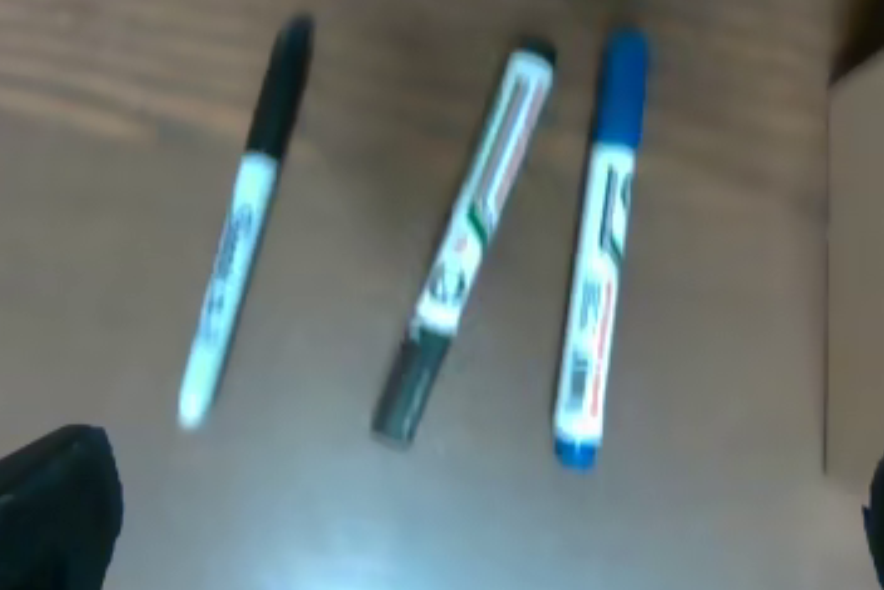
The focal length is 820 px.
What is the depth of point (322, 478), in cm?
26.4
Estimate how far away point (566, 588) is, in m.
0.260
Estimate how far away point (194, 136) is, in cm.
28.1
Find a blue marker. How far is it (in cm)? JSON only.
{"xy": [619, 116], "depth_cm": 27.1}
